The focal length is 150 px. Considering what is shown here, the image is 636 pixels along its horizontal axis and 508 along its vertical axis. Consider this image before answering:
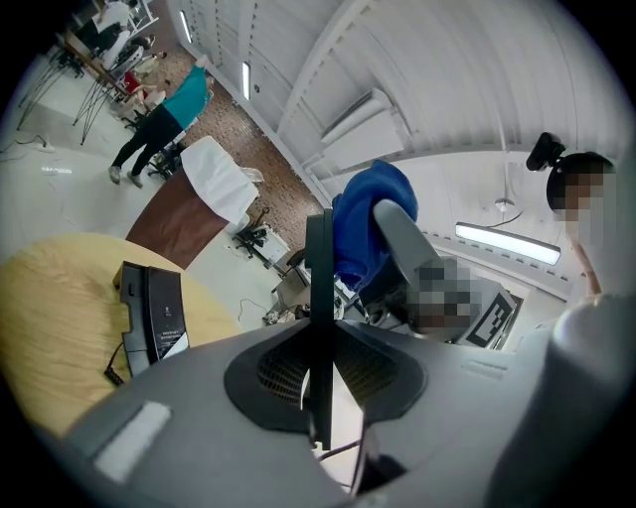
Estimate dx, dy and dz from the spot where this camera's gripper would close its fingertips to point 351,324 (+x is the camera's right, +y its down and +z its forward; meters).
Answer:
(0.012, -0.003, -0.018)

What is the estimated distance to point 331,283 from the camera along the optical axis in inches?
4.09

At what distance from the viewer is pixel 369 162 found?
7.704 feet

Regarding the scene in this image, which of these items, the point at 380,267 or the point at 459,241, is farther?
the point at 459,241

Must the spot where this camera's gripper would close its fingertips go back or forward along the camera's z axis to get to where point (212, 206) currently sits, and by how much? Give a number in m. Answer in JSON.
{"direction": "forward", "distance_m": 0.526}

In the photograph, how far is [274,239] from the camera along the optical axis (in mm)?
3902

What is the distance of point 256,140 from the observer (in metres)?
3.47

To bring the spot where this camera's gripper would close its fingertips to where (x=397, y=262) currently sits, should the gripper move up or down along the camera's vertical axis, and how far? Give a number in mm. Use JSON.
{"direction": "up", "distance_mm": 43}

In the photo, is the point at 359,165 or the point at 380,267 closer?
the point at 380,267

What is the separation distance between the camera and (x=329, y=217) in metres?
0.12

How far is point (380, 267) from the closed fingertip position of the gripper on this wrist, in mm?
68

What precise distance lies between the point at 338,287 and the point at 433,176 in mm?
3012

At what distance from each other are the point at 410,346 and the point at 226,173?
840 millimetres

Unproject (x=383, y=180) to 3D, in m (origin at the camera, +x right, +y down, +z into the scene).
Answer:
(0.055, -0.061, 0.119)

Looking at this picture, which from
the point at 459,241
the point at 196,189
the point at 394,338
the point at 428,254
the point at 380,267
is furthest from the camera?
the point at 459,241

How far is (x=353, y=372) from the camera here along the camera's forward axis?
0.250 feet

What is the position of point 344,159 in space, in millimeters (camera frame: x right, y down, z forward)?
(412, -1545, 2337)

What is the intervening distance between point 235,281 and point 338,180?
314.1 centimetres

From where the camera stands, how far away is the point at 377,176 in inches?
4.81

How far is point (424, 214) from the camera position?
7.573ft

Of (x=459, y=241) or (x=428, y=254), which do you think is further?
(x=459, y=241)

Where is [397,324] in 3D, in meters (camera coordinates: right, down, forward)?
(0.075, 0.074, 0.126)

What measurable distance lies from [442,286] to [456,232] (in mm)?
2036

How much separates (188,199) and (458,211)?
2.87m

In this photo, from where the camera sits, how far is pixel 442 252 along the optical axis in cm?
222.7

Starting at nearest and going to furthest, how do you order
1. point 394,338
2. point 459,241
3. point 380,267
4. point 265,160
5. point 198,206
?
point 394,338 → point 380,267 → point 198,206 → point 459,241 → point 265,160

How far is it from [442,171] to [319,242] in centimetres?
228.9
